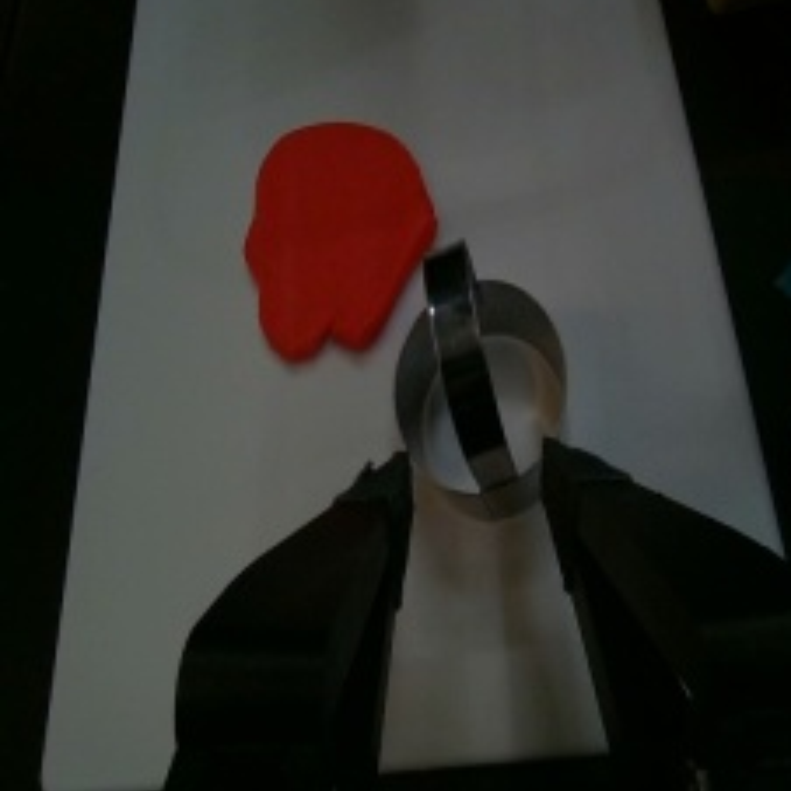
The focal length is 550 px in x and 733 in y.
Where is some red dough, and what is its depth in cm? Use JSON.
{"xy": [344, 239], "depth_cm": 22.9}
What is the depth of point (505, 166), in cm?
23.8
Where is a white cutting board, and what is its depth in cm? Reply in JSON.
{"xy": [148, 575], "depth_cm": 21.9}
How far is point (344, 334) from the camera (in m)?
0.22
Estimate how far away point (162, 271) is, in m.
0.27
